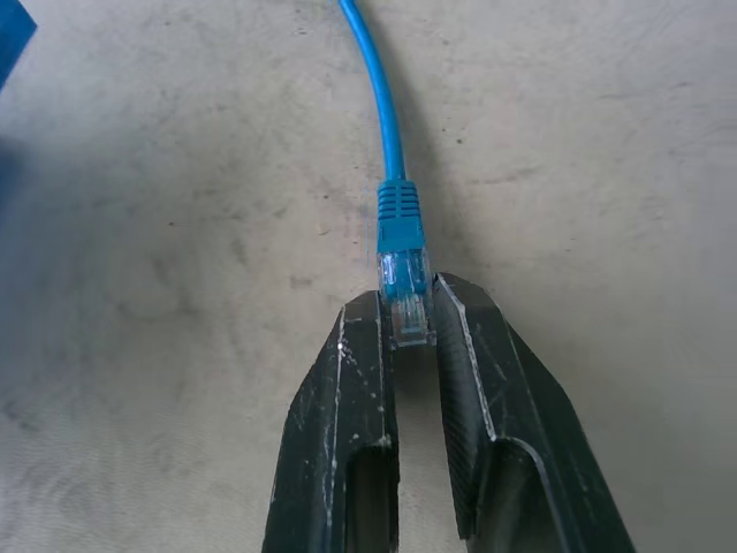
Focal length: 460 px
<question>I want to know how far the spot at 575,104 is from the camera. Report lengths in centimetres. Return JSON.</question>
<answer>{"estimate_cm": 12.4}</answer>
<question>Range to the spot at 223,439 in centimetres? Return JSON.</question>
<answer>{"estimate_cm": 9.0}</answer>
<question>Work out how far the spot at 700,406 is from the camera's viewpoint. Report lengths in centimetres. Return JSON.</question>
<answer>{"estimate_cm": 8.9}</answer>
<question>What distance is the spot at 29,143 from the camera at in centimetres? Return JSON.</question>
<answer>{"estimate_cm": 12.6}</answer>
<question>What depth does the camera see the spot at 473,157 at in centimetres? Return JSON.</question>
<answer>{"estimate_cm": 11.7}</answer>
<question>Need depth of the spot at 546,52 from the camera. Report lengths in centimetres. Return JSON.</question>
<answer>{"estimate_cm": 13.2}</answer>
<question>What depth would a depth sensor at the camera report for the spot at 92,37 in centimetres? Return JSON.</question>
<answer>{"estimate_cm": 14.1}</answer>
